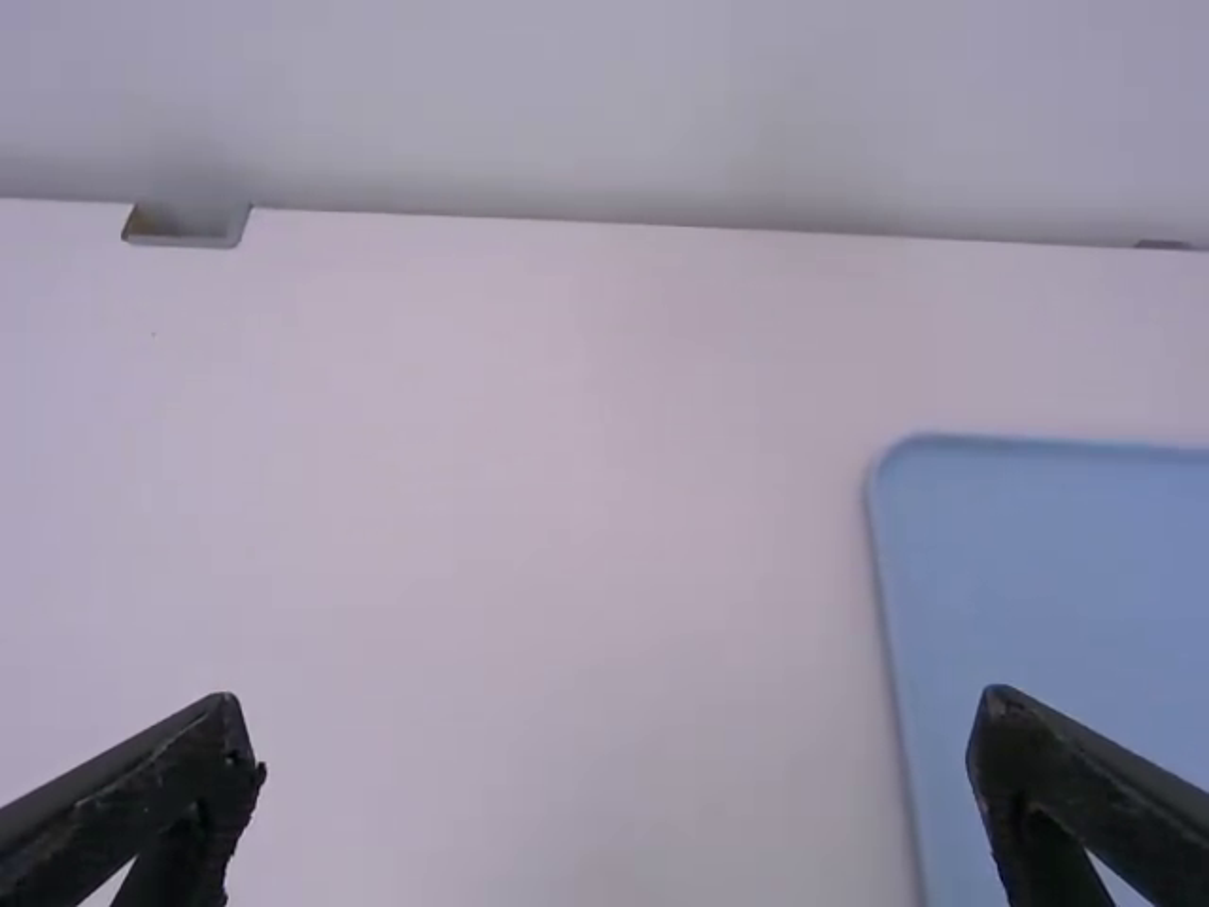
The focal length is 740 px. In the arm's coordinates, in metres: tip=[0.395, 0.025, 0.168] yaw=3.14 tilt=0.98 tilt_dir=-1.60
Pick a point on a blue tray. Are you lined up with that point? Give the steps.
Blue tray: at (1058, 567)
Where the gripper would land if lowered straight down: (590, 835)
Gap right in the picture ≈ 0.209 m
Gap up in the picture ≈ 0.106 m
Picture right, in the arm's axes = (cos(yaw), sin(yaw)) = (cos(3.14), sin(3.14)) = (-1.000, 0.002)
Picture up, in the arm's axes = (-sin(yaw), cos(yaw)) = (-0.002, -1.000)
Move = gap right × picture right + gap up × picture up = 0.209 × (-1.000, 0.002) + 0.106 × (-0.002, -1.000) = (-0.209, -0.106) m
Target = tip + move = (0.395, 0.025) + (-0.209, -0.106) = (0.186, -0.081) m
Distance to move = √((-0.209)² + (-0.106)²) = 0.234 m
Lined up (within 0.02 m)? 0.234 ≥ 0.02, so no
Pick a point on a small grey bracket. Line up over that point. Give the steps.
Small grey bracket: at (186, 227)
Where the gripper would land if lowered straight down: (590, 835)
Gap right in the picture ≈ -0.232 m
Gap up in the picture ≈ 0.309 m
Picture right, in the arm's axes = (cos(yaw), sin(yaw)) = (cos(3.14), sin(3.14)) = (-1.000, 0.002)
Picture up, in the arm's axes = (-sin(yaw), cos(yaw)) = (-0.002, -1.000)
Move = gap right × picture right + gap up × picture up = -0.232 × (-1.000, 0.002) + 0.309 × (-0.002, -1.000) = (0.231, -0.309) m
Target = tip + move = (0.395, 0.025) + (0.231, -0.309) = (0.626, -0.284) m
Distance to move = √(0.231² + (-0.309)²) = 0.386 m
Lined up before the move (within 0.02 m)? 0.386 ≥ 0.02, so no
